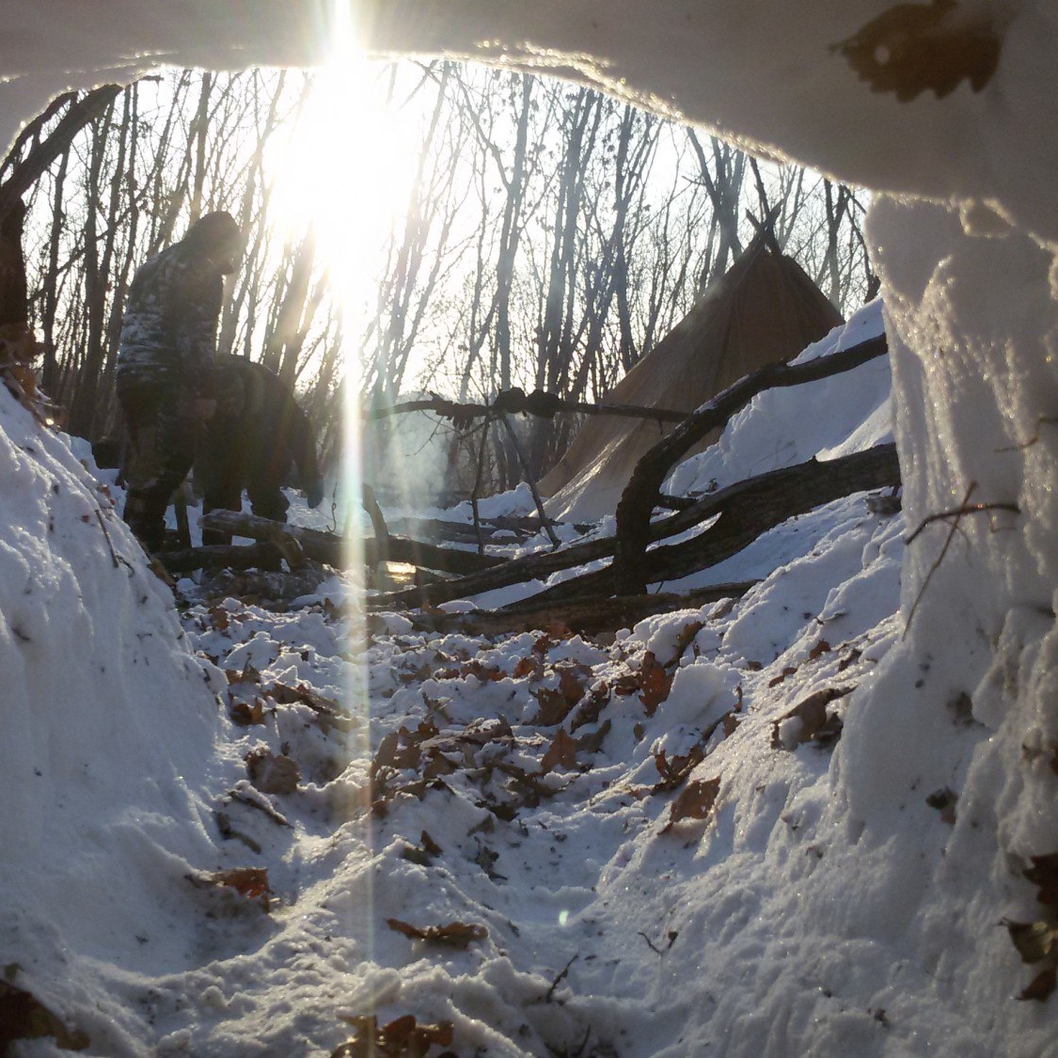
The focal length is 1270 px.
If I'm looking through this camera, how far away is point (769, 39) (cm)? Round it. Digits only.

153

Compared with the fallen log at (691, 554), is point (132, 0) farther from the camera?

No.

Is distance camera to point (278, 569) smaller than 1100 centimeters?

Yes.

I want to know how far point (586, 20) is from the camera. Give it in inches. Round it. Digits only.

61

